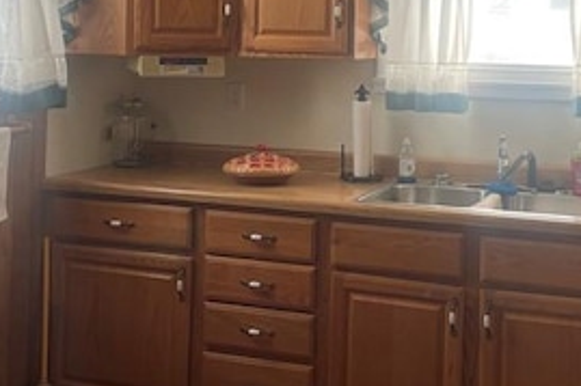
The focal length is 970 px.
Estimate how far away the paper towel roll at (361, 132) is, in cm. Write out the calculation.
Edge pixels: (360, 84), (362, 180)
True size ≈ 36.3 cm
Size in the image = √((362 - 360)² + (180 - 84)²) = 96 px
Distance = focal length · true size / size in the image = 970 · 36.3 / 96 = 366.8 cm
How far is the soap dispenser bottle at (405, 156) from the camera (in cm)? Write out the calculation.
Edge pixels: (406, 136), (406, 183)
True size ≈ 17.5 cm
Size in the image = 183 - 136 = 47 px
Distance = focal length · true size / size in the image = 970 · 17.5 / 47 = 361.2 cm
